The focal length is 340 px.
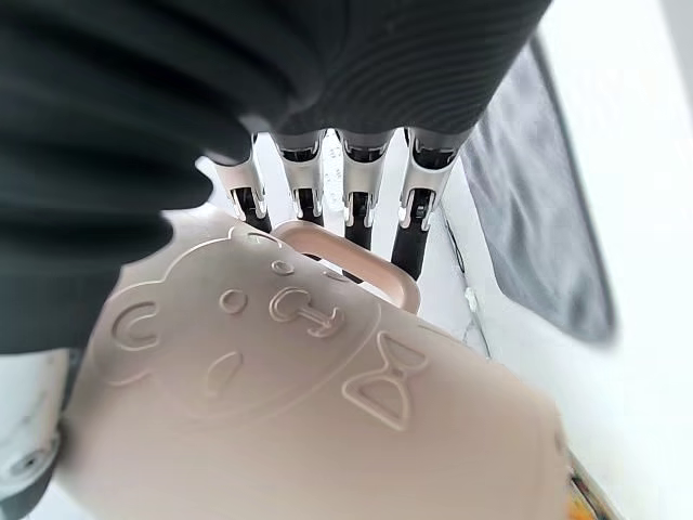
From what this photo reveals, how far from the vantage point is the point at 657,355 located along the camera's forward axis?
23.8 centimetres

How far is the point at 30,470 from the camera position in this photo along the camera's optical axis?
6.0cm

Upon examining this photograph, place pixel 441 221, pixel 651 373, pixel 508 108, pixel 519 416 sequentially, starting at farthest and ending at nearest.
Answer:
pixel 441 221, pixel 508 108, pixel 651 373, pixel 519 416

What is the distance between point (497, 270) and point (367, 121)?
579mm

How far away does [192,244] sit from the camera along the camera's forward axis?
90 millimetres

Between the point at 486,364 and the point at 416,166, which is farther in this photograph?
the point at 416,166

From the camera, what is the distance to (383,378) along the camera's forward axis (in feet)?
0.232

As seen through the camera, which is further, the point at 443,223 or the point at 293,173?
the point at 443,223

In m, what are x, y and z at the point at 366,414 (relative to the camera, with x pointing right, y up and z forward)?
(0.007, -0.026, 0.065)

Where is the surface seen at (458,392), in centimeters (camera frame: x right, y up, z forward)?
(2.7, -2.3, 7.0)

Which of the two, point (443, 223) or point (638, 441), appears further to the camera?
point (443, 223)

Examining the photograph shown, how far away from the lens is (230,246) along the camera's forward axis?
0.092 m

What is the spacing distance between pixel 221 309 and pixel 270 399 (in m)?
0.025

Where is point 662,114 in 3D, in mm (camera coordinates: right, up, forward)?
(172, 85, 172)

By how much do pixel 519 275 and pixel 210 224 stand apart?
484mm

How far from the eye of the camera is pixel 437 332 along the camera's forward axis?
8.5 cm

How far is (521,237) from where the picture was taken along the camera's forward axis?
16.47 inches

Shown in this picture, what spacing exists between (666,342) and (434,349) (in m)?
0.249

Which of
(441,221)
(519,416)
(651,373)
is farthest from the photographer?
(441,221)

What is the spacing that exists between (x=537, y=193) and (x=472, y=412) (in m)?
0.339

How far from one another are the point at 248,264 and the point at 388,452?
5.4 cm

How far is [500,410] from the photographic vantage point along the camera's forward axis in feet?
0.225

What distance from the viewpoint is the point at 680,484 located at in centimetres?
25.1
